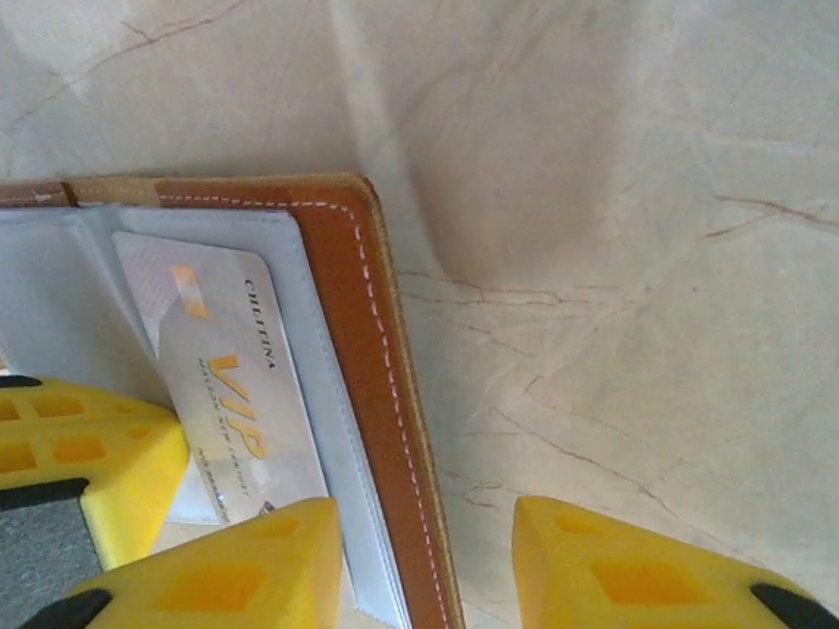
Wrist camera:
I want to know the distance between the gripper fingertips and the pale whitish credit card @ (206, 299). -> Around 60 millimetres, I'd say.
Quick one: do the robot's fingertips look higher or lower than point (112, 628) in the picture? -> The robot's fingertips are higher in the picture.
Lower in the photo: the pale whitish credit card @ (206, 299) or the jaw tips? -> The jaw tips are lower in the photo.
